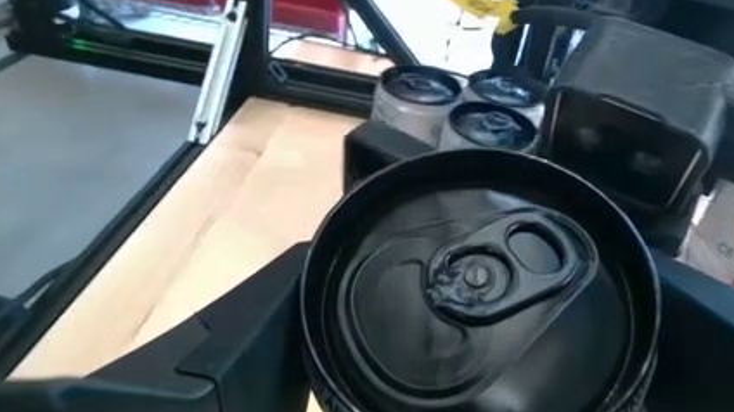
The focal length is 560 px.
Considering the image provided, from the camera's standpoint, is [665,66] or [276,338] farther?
[665,66]

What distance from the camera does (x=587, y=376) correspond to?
79mm

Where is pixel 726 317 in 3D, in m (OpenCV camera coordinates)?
(0.047, 0.015, 0.069)

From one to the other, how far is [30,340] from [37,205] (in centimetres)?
152.1

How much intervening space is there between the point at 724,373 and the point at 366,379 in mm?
47

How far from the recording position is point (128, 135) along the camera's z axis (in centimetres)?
201.6

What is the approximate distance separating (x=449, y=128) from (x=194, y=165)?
11.44 inches

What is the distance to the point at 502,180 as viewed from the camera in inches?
3.89

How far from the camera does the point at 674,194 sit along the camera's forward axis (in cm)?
16.5

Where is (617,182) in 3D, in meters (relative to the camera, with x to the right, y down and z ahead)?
(0.082, -0.008, 0.178)

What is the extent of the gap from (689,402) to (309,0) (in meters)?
2.262

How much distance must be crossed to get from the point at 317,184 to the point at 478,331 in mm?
446

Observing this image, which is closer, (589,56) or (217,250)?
(589,56)

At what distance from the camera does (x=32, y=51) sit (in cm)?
66.9

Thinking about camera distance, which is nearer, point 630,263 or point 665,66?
point 630,263

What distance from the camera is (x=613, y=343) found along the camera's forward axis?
0.268 ft

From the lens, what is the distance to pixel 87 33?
0.673 metres

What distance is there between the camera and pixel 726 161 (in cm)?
16.1

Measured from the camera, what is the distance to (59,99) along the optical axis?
7.126 ft

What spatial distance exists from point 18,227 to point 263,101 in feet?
4.221

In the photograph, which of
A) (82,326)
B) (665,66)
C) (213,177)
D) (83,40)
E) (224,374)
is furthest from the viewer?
(83,40)

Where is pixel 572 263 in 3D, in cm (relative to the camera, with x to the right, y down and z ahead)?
(3.2, 0.9, 8.5)

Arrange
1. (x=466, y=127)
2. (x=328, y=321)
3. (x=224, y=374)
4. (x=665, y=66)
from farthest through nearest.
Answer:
1. (x=466, y=127)
2. (x=665, y=66)
3. (x=328, y=321)
4. (x=224, y=374)
